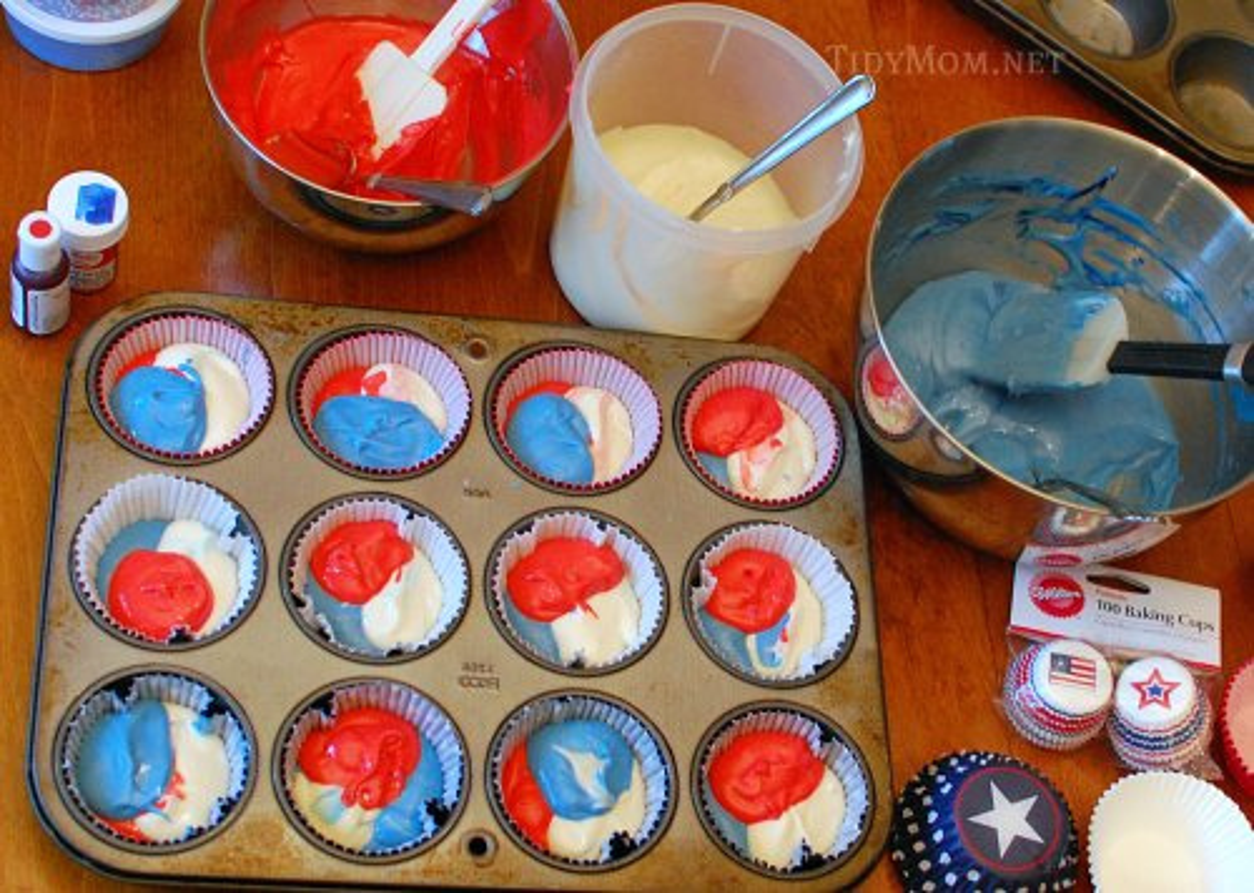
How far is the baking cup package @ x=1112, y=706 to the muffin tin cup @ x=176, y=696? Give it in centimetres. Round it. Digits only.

36

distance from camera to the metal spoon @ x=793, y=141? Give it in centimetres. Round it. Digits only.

102

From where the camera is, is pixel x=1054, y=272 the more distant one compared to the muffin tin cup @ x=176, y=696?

Yes.

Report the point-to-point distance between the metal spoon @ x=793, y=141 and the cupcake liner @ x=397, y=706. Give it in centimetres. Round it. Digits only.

27

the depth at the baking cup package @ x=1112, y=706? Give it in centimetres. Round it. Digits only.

103

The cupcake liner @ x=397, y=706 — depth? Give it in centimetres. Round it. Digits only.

97

